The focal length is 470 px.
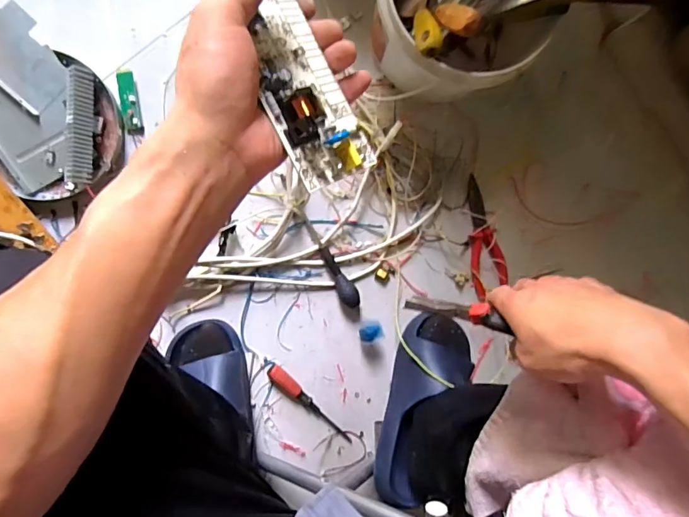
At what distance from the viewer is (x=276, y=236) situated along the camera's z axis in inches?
26.99

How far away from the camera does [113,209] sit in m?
0.24

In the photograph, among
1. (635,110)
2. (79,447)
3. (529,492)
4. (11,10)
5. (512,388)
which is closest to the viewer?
(79,447)

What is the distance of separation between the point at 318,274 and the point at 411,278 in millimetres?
147

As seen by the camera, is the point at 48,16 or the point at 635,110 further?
the point at 635,110

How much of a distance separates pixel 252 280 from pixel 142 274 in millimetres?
460

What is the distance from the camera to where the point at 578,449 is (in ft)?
1.37

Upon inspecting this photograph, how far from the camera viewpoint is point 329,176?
30.2 cm

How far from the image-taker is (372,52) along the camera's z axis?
70.4cm

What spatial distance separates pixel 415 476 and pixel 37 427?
53.7cm

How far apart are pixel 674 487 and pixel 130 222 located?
38.8cm

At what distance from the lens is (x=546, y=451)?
0.44 m

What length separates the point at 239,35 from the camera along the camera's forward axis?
0.25 m

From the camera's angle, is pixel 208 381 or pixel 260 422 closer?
pixel 208 381

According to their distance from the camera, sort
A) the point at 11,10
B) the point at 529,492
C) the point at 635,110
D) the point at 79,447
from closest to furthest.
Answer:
the point at 79,447 → the point at 529,492 → the point at 11,10 → the point at 635,110

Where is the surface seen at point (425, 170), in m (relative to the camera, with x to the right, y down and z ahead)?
(0.119, -0.130, 0.706)

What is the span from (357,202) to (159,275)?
48.5 centimetres

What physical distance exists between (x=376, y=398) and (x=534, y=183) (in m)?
0.42

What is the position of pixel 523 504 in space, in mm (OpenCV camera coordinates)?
(149, 205, 400)

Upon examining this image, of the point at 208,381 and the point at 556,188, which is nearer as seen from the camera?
the point at 208,381

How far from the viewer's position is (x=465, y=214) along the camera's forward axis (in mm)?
742

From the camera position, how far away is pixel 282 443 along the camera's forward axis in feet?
2.37

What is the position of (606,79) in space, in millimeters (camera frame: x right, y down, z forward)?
(419, -288, 773)
